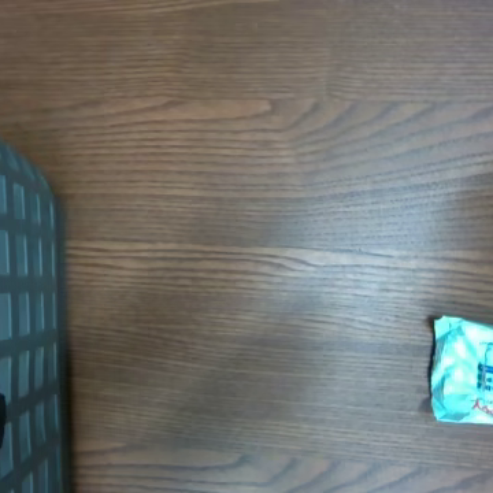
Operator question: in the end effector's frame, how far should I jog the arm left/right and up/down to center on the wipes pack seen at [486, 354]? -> 0.178m to the right; 0.134m down
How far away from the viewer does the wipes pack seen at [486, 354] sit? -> 0.314m
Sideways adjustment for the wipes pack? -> 0.178m to the right
